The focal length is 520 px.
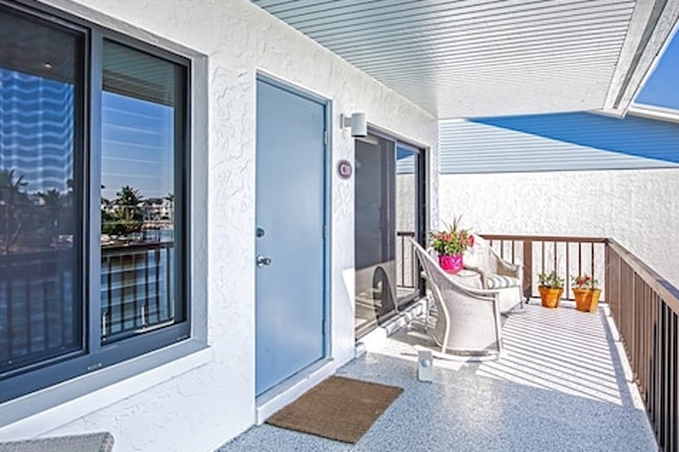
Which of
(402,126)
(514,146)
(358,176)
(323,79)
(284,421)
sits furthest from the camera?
(514,146)

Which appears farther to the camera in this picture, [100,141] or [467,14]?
[467,14]

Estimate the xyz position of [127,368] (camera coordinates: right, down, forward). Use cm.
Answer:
(-93, 63, 221)

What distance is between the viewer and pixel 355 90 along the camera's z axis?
4.55 meters

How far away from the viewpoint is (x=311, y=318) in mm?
3893

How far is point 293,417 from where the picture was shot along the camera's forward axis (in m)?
3.18

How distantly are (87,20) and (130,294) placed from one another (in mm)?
1199

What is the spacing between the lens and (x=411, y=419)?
3202 millimetres

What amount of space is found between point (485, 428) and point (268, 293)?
61.6 inches

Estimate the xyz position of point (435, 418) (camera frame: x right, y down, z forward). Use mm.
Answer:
(602, 1210, 3228)

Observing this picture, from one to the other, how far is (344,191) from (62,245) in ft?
8.53

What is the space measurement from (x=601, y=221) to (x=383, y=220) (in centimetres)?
532

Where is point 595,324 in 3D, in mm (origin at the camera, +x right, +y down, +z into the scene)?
(2886, 1116, 5921)

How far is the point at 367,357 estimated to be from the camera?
457 centimetres

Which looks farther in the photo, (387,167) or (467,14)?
(387,167)

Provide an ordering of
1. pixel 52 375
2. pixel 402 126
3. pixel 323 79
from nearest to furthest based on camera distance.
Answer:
1. pixel 52 375
2. pixel 323 79
3. pixel 402 126

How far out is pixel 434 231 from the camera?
21.9 ft

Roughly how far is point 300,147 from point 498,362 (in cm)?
247

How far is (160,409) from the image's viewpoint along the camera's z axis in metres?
2.35

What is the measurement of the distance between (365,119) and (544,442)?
278 centimetres

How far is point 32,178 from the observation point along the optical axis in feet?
6.25

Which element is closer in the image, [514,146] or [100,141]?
[100,141]

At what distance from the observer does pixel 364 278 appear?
16.1 ft
